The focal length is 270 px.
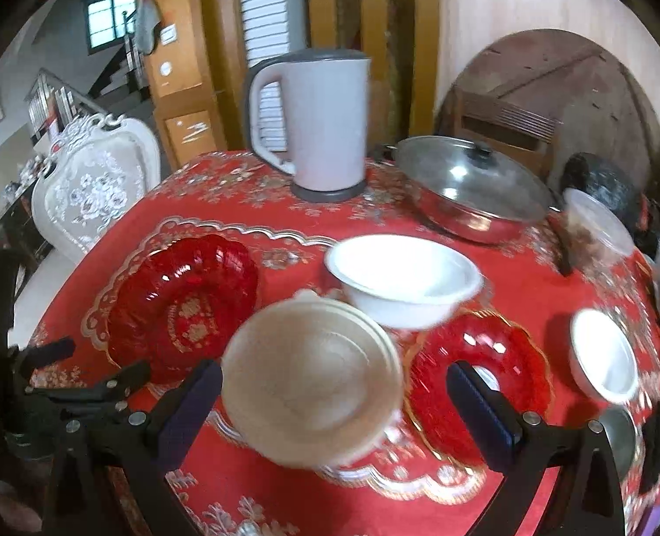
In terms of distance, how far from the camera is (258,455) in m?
0.190

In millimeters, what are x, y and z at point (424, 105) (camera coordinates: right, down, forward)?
(323, -568, 773)

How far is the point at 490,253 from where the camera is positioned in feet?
1.133

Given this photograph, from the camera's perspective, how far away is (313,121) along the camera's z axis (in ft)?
1.139

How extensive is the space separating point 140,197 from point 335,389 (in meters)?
0.876

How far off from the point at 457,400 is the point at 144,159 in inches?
37.37

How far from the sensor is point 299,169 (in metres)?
0.419

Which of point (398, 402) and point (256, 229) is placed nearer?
point (398, 402)

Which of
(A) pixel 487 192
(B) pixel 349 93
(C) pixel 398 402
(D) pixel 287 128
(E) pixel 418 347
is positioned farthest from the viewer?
(A) pixel 487 192

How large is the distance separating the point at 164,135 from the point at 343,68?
1179mm

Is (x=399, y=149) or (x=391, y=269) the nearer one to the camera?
(x=391, y=269)

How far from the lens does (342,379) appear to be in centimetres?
23.5

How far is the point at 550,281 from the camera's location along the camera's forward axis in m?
0.304

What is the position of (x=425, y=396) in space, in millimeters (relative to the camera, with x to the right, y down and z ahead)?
(83, 111, 206)

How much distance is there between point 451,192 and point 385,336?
344 mm

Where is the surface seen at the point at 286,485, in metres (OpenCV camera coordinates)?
(-0.037, 0.183, 0.172)

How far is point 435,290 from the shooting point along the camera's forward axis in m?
0.286

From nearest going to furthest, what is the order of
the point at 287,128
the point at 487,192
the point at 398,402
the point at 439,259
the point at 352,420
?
1. the point at 398,402
2. the point at 352,420
3. the point at 439,259
4. the point at 287,128
5. the point at 487,192

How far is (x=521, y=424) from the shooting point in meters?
0.059

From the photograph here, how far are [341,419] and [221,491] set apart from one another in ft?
0.437

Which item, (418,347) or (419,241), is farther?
(419,241)

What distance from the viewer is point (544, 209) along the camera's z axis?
0.305 metres

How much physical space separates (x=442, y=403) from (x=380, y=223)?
0.270 metres
